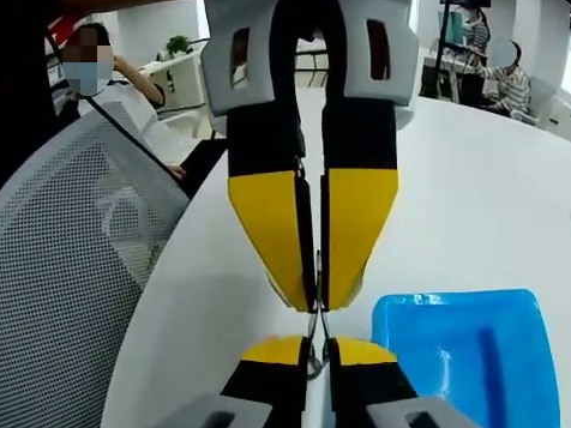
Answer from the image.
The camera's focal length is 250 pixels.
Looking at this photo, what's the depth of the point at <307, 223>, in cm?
It's about 7.6 cm away.
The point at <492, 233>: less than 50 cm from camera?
Yep.
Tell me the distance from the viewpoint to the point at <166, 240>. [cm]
The camera is 26.7 cm from the point at <166, 240>.
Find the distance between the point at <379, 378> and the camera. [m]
Looks like 0.065 m.
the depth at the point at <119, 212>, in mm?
I'd estimate 220 mm.
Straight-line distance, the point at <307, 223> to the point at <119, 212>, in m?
It comes to 0.229 m.
